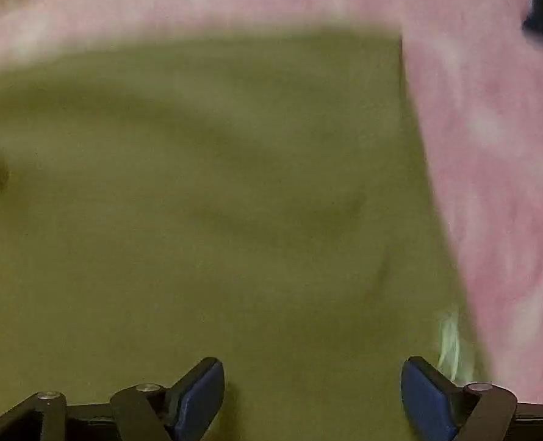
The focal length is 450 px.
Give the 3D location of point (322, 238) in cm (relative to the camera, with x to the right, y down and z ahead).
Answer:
(2.4, 0.8, 21.3)

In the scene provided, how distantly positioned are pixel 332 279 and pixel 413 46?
0.749 ft

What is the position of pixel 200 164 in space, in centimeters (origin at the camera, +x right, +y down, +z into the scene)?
(-4.0, -3.1, 25.5)

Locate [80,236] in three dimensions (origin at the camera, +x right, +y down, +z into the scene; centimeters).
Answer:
(-10.2, 0.7, 22.9)

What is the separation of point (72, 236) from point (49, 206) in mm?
33

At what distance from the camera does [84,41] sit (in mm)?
407

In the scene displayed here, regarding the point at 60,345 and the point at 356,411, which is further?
the point at 60,345

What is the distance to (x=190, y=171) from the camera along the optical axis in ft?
0.830

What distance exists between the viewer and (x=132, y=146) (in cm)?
27.3

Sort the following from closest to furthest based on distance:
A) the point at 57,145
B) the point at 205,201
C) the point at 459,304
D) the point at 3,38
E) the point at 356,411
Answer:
the point at 356,411
the point at 459,304
the point at 205,201
the point at 57,145
the point at 3,38

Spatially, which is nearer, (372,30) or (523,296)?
(523,296)

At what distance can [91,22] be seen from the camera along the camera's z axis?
1.428 feet

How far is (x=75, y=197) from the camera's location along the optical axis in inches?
9.78

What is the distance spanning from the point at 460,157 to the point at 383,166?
5.0cm

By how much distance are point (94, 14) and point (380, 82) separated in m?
0.339

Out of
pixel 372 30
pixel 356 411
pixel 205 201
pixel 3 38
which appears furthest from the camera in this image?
pixel 3 38

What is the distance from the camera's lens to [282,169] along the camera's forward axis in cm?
24.8

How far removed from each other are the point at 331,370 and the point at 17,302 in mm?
159

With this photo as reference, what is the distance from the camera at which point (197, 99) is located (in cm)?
29.9

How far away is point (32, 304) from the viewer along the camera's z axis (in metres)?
0.205

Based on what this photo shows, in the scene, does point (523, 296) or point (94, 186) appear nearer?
point (523, 296)

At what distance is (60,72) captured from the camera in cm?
34.8

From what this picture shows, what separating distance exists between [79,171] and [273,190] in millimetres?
122
